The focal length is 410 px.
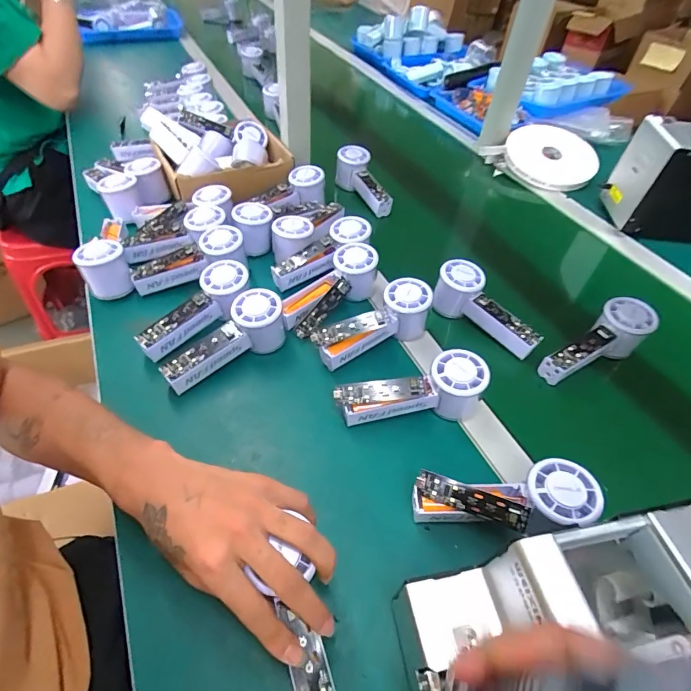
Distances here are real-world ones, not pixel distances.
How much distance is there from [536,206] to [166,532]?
85.3 centimetres

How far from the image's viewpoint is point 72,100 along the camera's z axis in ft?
2.948

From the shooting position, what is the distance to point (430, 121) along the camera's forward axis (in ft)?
3.558

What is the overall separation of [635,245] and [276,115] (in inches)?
31.40

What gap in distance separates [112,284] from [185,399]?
204mm

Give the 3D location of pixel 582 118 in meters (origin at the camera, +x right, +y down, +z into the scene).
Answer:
(0.565, -0.541, 1.004)

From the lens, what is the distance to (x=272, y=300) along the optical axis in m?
0.467

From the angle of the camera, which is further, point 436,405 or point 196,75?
point 196,75

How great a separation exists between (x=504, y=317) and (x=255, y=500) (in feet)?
1.238

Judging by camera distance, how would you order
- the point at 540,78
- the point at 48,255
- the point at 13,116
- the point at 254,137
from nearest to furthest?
1. the point at 254,137
2. the point at 13,116
3. the point at 540,78
4. the point at 48,255

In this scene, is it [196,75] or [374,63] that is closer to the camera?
[196,75]

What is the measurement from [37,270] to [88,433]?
119.3 centimetres

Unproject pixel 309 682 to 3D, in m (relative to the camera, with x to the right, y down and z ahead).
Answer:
(-0.024, 0.224, 0.266)

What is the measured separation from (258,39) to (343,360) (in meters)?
1.474

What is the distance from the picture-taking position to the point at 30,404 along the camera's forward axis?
0.367 metres

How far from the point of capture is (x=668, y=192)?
0.680 metres

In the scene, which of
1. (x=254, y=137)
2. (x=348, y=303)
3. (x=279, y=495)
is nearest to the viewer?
(x=279, y=495)

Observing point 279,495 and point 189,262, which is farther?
point 189,262

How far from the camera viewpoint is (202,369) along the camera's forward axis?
1.455ft

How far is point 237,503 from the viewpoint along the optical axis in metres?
0.290

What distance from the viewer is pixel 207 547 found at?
0.260 metres

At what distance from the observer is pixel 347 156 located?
758 millimetres

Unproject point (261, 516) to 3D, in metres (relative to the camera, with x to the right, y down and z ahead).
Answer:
(-0.060, 0.121, 0.285)
